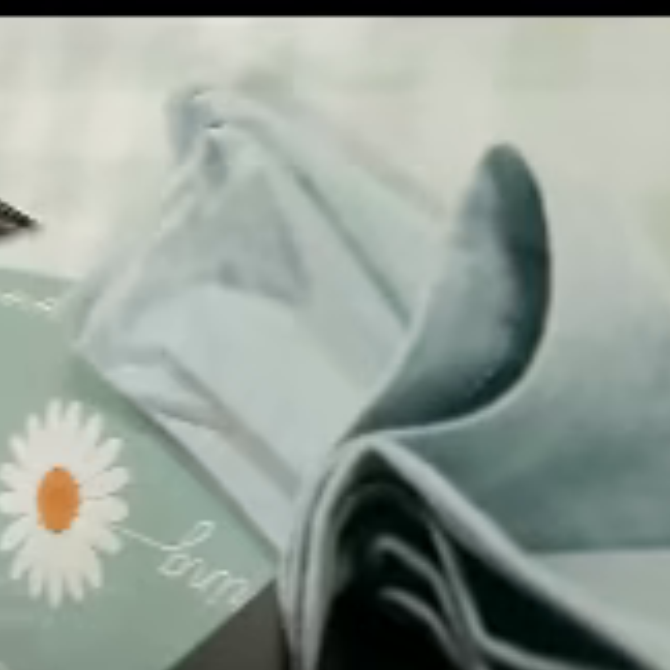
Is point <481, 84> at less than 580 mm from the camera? Yes.
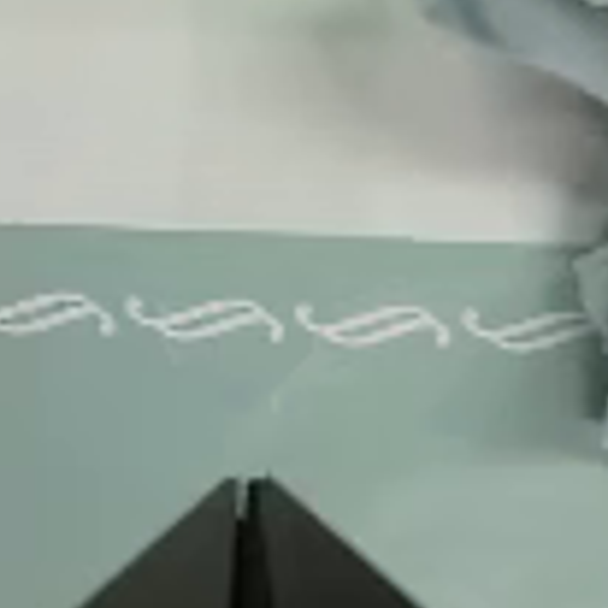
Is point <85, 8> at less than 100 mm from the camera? No.
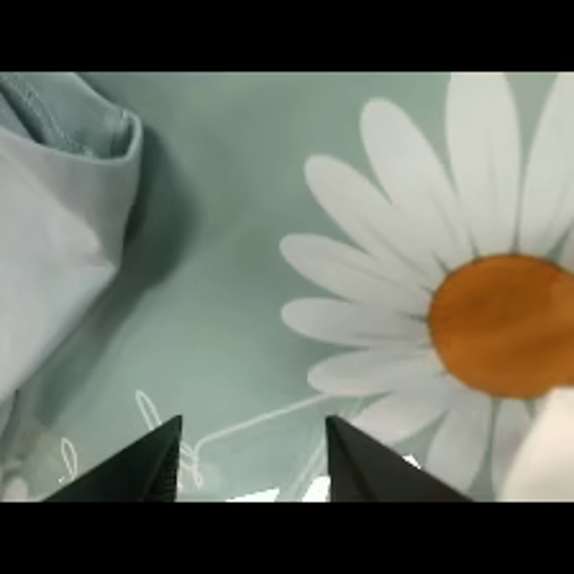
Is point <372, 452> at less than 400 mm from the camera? Yes.
